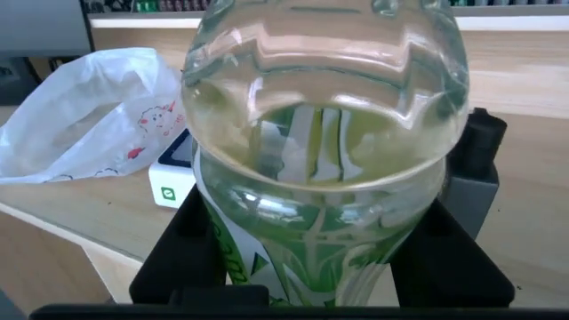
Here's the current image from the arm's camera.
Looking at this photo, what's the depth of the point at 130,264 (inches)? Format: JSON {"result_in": 12.2}
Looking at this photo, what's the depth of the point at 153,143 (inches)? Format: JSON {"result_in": 17.3}
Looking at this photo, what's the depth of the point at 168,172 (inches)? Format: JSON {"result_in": 13.1}
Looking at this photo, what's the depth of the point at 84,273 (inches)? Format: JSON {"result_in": 46.5}
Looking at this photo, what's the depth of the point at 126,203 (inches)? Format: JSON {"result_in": 14.8}
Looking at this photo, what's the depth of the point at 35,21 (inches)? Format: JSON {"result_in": 27.8}
